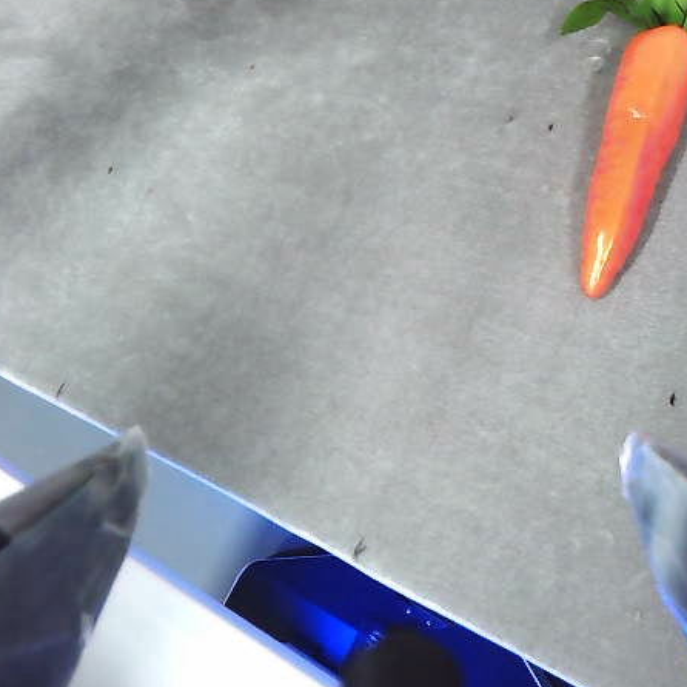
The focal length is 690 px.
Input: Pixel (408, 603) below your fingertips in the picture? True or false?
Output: true
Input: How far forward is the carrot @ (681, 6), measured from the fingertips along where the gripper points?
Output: approx. 0.271 m
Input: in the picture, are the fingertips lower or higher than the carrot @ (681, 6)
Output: lower
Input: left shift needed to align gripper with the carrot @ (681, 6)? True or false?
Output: false
